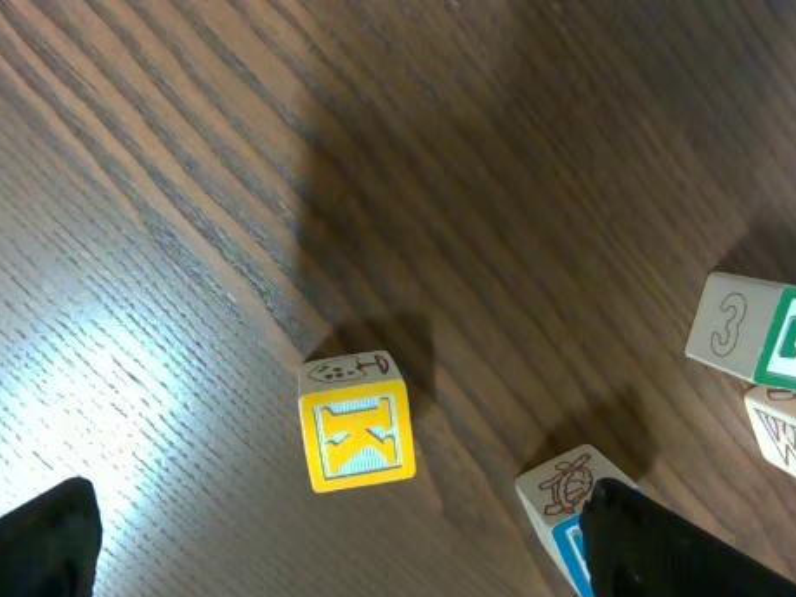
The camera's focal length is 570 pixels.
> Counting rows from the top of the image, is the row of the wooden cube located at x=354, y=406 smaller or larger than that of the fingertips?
smaller
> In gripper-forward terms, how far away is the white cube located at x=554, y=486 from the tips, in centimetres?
6.9 centimetres
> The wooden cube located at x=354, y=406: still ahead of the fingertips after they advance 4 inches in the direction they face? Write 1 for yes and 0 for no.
0
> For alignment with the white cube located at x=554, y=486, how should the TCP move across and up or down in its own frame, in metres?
0.071 metres right, 0.059 metres down
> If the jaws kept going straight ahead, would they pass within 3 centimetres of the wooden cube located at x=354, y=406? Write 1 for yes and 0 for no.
1
